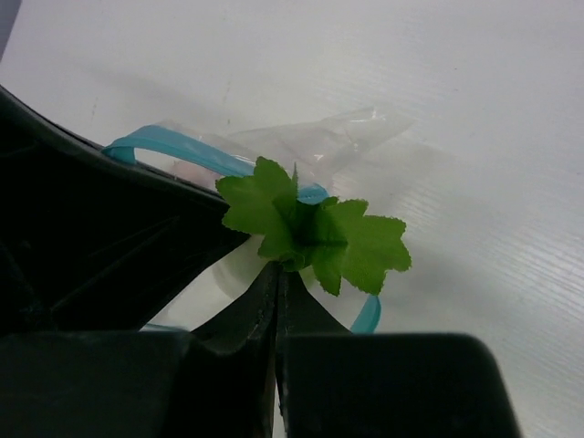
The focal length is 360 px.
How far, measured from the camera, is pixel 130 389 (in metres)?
0.031

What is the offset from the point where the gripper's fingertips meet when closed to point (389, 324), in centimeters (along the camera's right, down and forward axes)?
(7.2, 5.3, 10.4)

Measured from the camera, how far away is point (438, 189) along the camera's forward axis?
247 mm

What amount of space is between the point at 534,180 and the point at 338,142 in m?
0.133

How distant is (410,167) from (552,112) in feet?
0.299

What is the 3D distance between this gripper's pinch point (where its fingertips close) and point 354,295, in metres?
0.130

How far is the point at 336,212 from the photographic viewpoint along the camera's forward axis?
0.125 metres

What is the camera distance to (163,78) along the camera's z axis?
360 mm

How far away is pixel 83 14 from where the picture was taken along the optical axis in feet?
1.379

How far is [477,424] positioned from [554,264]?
0.777ft

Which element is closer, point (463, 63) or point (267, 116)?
point (463, 63)

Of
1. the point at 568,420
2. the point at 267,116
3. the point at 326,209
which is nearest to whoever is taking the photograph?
the point at 326,209

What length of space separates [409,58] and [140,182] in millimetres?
228

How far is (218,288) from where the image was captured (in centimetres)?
31.0

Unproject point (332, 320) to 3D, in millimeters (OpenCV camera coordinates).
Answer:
(9, 23, 85)

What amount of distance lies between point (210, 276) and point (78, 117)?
262mm

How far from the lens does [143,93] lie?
37.0cm

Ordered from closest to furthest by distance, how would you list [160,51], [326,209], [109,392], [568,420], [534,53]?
[109,392] → [326,209] → [568,420] → [534,53] → [160,51]

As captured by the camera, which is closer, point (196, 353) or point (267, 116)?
point (196, 353)

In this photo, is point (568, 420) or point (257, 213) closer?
point (257, 213)

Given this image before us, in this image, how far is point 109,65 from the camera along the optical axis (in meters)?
0.395

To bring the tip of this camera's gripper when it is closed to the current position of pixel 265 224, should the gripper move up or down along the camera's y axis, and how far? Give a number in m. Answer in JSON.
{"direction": "up", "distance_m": 0.018}

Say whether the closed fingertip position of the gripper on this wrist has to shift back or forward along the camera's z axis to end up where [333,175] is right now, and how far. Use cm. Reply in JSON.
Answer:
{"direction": "forward", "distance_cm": 12.9}

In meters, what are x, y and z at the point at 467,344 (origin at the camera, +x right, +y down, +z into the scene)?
(0.016, 0.012, 0.034)

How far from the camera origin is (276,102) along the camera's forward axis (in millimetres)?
305

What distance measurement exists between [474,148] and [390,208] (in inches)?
2.69

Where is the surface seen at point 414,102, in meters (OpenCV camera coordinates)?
(0.087, -0.086, 0.258)
